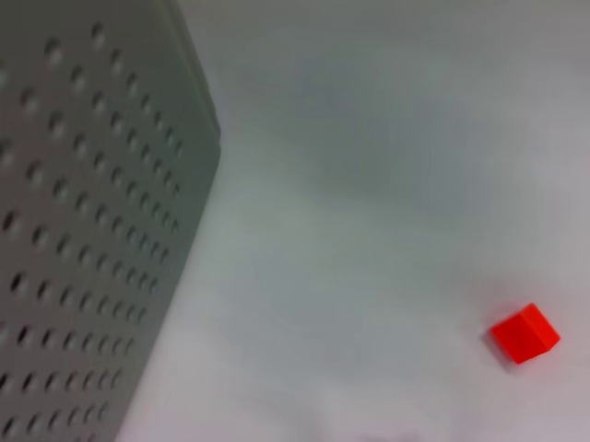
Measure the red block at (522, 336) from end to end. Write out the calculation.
Physical size ≈ 1.8 cm
Edge pixels: (503, 349), (546, 321)
Size in pixels = √((546 - 503)² + (349 - 321)²) = 51 px
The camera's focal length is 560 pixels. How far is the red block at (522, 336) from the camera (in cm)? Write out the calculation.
Depth = focal length × physical size / size in pixels = 560 × 1.8 / 51 = 19.8 cm
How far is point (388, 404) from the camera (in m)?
0.202
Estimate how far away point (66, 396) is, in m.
0.145
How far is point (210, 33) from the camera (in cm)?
24.3
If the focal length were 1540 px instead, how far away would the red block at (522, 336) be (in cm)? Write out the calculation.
Depth = focal length × physical size / size in pixels = 1540 × 1.8 / 51 = 54.4 cm
